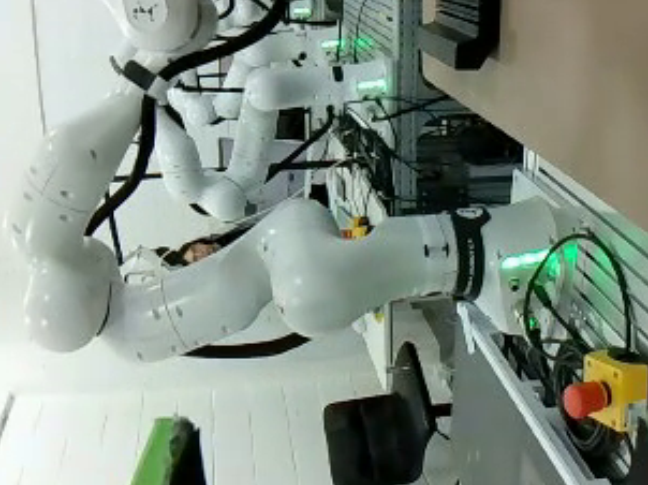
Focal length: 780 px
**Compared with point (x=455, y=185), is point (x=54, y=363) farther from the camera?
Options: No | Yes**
Yes

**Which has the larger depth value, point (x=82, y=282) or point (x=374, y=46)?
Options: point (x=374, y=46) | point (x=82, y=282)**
point (x=374, y=46)

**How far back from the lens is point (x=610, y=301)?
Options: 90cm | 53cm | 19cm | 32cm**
90cm

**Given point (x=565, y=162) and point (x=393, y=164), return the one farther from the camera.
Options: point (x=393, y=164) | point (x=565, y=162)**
point (x=393, y=164)

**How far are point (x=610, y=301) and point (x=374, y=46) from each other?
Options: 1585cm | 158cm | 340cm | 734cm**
158cm

